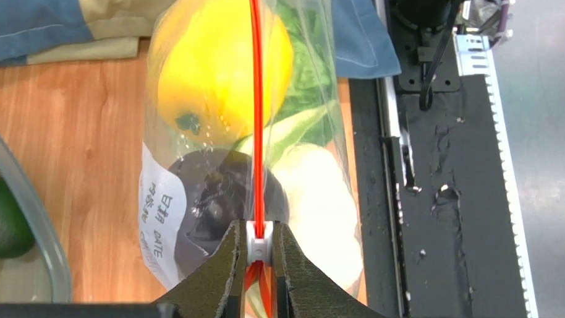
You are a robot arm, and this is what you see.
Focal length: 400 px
**Question:** Now determine: pixel (2, 197) or pixel (441, 255), which is farther from the camera?
**Answer:** Pixel (441, 255).

**Question:** So how far away from us is pixel (279, 233) in this picture? Roughly is fine. Spell it out.
**Answer:** Thirteen centimetres.

**Question:** How far does pixel (507, 280) sit from pixel (76, 229)? Roughly is fine. Spell it out.
**Answer:** Forty-one centimetres.

